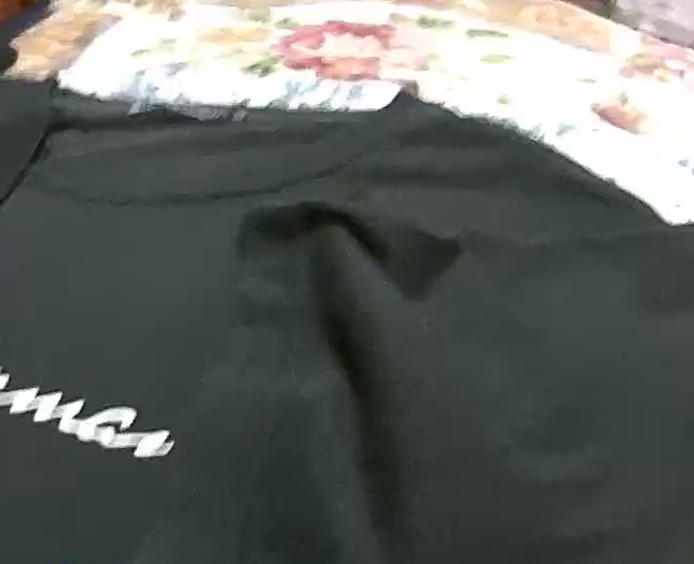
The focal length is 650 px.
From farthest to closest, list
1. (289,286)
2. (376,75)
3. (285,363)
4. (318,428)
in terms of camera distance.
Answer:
1. (376,75)
2. (289,286)
3. (285,363)
4. (318,428)

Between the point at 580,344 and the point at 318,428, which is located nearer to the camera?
the point at 318,428

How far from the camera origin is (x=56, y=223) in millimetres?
241

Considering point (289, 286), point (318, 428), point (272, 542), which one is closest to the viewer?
point (272, 542)

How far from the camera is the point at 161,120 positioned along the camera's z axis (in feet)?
0.969

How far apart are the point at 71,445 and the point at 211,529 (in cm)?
5.3

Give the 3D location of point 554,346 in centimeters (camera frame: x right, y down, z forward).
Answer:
(6.6, 1.7, 19.7)

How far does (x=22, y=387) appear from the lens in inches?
7.16

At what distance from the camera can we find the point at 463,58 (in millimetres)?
1012

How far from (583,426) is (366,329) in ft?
0.228

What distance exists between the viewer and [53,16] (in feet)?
3.630

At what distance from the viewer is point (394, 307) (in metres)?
0.203

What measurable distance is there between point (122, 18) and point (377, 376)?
3.759ft

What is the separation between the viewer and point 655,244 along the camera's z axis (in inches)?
9.24

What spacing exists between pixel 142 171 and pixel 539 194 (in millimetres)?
163

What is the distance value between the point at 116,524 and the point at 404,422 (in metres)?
0.082

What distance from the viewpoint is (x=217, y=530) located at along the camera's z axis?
0.145 meters

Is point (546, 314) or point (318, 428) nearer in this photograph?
point (318, 428)

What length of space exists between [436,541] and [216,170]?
175mm

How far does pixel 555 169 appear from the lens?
0.259 meters

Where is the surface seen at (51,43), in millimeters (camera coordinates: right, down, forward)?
(-479, -434, 997)

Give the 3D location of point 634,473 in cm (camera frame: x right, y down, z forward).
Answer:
(8.2, 4.8, 16.3)
